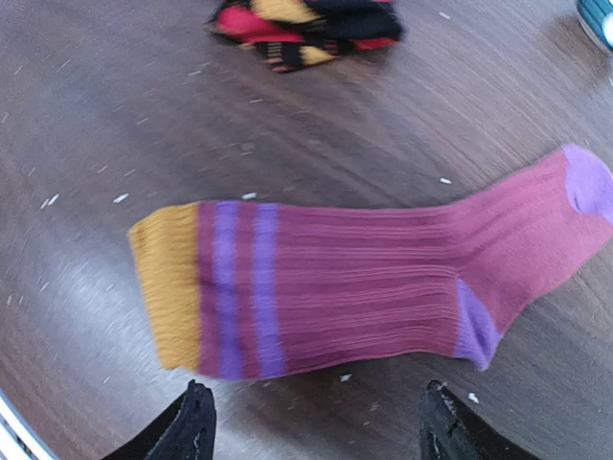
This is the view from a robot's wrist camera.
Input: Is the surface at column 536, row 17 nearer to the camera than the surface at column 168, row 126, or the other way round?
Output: The surface at column 168, row 126
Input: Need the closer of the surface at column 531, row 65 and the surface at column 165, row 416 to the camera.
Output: The surface at column 165, row 416
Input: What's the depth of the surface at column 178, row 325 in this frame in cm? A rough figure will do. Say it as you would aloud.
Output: Thirteen centimetres
